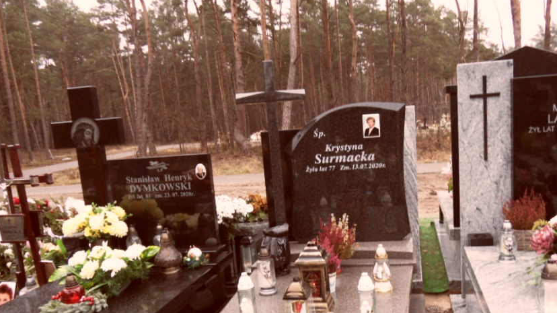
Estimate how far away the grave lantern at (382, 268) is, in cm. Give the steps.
Opposite edges: (378, 244), (385, 293)
True size ~ 28.7 cm
Apparent size = sqrt((385 - 378)**2 + (293 - 244)**2) = 49 px
Focal length ~ 480 px
Depth = focal length * true size / apparent size = 480 * 28.7 / 49 = 281.1 cm
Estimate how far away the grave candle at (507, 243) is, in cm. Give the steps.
Opposite edges: (508, 220), (507, 261)
True size ~ 22.6 cm
Apparent size = sqrt((508 - 507)**2 + (261 - 220)**2) = 41 px
Depth = focal length * true size / apparent size = 480 * 22.6 / 41 = 264.6 cm
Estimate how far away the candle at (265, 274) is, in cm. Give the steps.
Opposite edges: (263, 246), (267, 295)
True size ~ 25.3 cm
Apparent size = sqrt((267 - 263)**2 + (295 - 246)**2) = 49 px
Depth = focal length * true size / apparent size = 480 * 25.3 / 49 = 247.8 cm
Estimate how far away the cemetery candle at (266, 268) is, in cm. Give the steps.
Opposite edges: (263, 246), (268, 295)
True size ~ 25.2 cm
Apparent size = sqrt((268 - 263)**2 + (295 - 246)**2) = 49 px
Depth = focal length * true size / apparent size = 480 * 25.2 / 49 = 246.9 cm
